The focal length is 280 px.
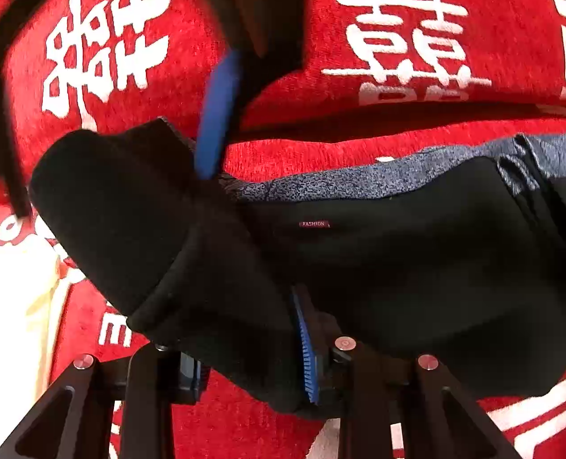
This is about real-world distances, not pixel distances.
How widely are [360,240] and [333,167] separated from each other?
11.7cm

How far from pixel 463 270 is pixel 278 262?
0.420 ft

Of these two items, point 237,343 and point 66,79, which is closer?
point 237,343

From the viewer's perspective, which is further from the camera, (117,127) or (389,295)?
(117,127)

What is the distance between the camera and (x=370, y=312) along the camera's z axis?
153 mm

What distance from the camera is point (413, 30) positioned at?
202mm

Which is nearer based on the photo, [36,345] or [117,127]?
[36,345]

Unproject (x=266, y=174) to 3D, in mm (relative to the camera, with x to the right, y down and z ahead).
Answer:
(-16, -56, 275)

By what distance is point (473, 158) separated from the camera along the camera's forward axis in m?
0.194

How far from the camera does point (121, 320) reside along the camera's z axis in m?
0.187

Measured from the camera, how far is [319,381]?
0.069 meters

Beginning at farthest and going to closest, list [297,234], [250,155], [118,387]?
[250,155], [297,234], [118,387]

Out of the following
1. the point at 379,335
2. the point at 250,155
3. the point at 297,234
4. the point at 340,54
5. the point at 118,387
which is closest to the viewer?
the point at 118,387

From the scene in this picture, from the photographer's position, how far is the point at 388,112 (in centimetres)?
27.5

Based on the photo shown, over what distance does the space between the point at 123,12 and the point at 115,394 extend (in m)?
0.332

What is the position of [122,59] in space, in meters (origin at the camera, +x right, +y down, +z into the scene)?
(-0.162, -0.176, 0.210)

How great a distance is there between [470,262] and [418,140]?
163mm

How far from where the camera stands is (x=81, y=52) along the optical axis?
0.662 feet

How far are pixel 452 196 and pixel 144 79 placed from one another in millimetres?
299

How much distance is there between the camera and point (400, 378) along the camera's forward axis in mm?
69

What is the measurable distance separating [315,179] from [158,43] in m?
0.205

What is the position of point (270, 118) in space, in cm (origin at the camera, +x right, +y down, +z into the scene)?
(-1.2, -11.5, 27.1)

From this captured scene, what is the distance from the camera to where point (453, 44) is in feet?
0.667
